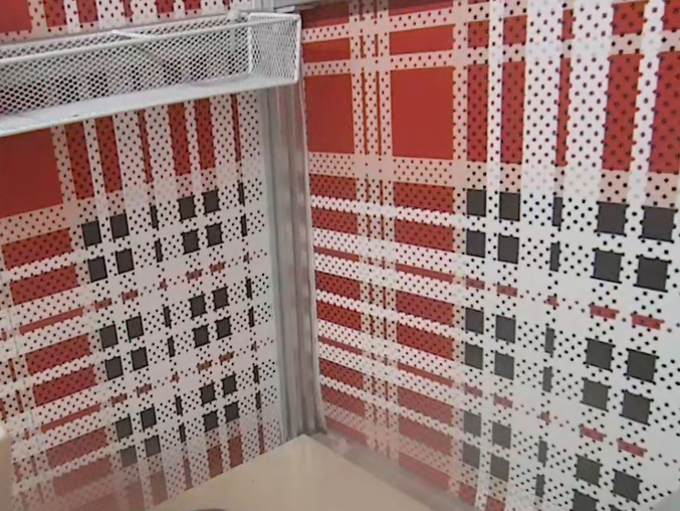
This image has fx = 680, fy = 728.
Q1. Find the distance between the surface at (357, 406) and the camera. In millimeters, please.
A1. 806

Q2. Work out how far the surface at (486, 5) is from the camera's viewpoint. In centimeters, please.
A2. 58.8

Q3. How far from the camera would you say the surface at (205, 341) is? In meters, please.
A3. 0.752

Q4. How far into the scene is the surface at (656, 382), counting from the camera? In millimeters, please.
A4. 565

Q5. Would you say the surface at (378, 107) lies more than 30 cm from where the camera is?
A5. yes

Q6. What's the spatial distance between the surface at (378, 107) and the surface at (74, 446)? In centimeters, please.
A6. 43.5

